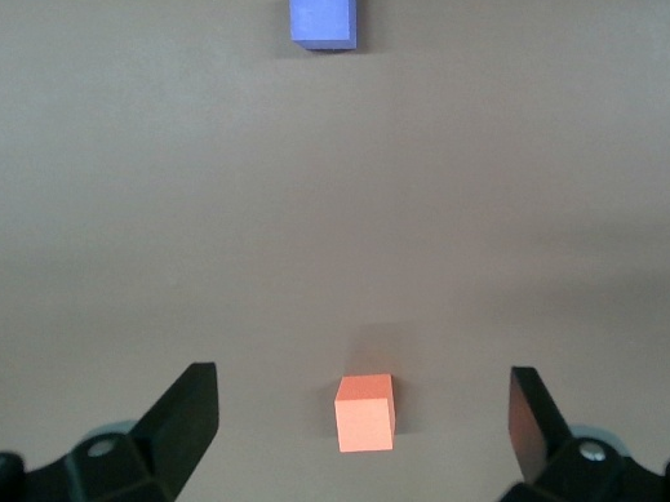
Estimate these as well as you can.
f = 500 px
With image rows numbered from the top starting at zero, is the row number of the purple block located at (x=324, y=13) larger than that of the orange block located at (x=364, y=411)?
No
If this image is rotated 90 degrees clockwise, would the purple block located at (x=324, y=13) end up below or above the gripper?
Above
